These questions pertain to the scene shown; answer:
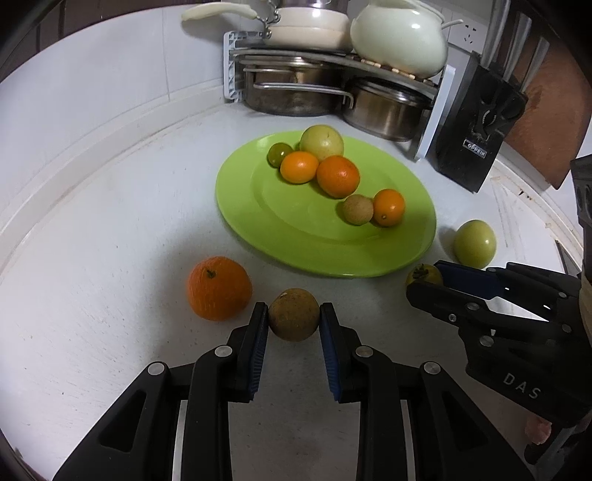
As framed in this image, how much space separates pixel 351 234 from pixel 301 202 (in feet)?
0.181

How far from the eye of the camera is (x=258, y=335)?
89 millimetres

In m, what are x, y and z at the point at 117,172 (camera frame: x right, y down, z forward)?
(-0.249, -0.111, 0.237)

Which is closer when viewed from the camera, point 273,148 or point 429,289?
point 429,289

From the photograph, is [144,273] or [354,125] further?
[354,125]

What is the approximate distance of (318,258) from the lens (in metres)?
0.155

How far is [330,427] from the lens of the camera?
103 millimetres

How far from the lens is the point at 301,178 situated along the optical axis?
0.210m

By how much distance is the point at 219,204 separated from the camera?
17.5 centimetres

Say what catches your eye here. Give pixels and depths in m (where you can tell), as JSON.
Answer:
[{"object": "large green fruit", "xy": [475, 244], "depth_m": 0.160}, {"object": "small brown fruit", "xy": [293, 315], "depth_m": 0.105}, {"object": "black knife block", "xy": [477, 129]}, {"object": "orange", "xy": [218, 288], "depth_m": 0.119}, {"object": "green plate", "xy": [296, 236], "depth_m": 0.171}]

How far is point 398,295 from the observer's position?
0.527ft

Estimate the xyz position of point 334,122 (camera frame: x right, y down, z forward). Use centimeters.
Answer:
(7.4, -23.2, 36.1)

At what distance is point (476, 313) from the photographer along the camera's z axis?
0.080 meters

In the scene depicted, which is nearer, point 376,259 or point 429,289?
point 429,289

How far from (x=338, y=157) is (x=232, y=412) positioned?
8.60 inches

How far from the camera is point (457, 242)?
179 mm

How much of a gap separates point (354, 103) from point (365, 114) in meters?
0.029

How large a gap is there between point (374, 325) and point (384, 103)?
335 millimetres
